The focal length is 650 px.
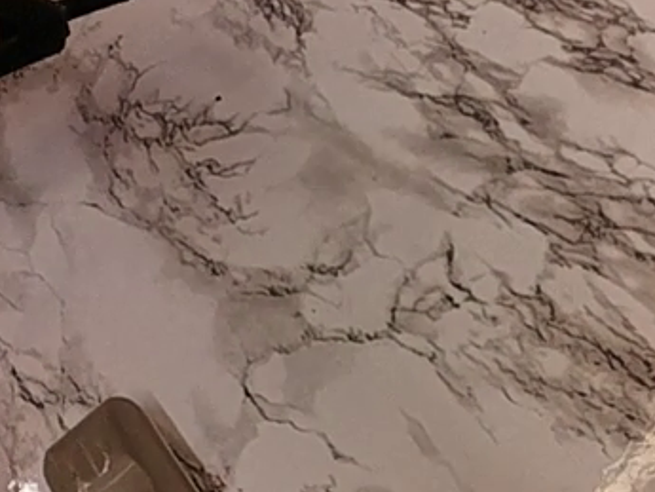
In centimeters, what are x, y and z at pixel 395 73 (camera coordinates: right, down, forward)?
(3.3, -8.7, 32.3)

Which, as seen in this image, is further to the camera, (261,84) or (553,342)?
(261,84)

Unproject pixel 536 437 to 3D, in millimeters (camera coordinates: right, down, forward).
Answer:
(71, 66, 210)

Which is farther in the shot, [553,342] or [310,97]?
[310,97]

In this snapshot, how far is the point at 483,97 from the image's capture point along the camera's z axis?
0.987ft

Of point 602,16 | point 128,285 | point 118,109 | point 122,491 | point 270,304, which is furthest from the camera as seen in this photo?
point 118,109

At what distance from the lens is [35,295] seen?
301mm

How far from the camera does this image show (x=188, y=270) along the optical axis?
0.934ft

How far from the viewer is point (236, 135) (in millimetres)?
324

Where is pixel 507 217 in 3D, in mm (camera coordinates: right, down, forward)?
(74, -12, 261)

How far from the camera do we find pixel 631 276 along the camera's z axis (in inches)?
9.18

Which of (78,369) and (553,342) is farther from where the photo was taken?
(78,369)

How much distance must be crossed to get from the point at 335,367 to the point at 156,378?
0.075 meters

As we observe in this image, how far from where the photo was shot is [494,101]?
297 millimetres

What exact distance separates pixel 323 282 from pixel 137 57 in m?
0.213

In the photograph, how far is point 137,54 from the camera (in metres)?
0.388

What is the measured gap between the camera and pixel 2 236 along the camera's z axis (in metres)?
0.329

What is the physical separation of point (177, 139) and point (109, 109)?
2.48 inches

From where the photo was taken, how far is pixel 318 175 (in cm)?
29.7

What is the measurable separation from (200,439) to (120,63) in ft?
0.819

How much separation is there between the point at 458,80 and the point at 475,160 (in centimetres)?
5.3

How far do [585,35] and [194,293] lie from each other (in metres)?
0.232

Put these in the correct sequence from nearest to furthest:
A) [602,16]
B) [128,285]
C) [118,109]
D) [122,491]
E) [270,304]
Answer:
[122,491]
[270,304]
[128,285]
[602,16]
[118,109]
